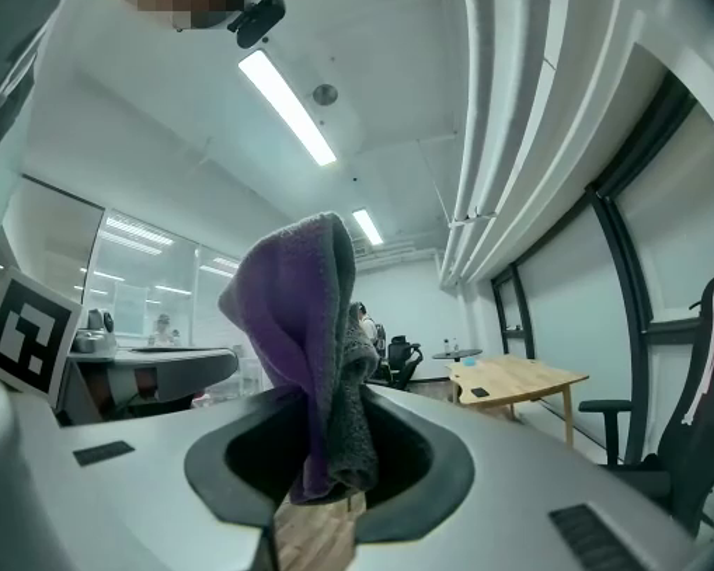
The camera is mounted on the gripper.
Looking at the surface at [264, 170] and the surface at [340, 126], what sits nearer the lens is the surface at [340, 126].
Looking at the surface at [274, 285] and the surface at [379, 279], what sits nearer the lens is the surface at [274, 285].
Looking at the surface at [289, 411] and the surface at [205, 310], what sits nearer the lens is the surface at [289, 411].
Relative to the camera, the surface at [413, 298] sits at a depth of 14.9 feet.
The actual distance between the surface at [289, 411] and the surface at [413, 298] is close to 15.2 feet.
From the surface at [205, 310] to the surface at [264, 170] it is 6.5 feet.
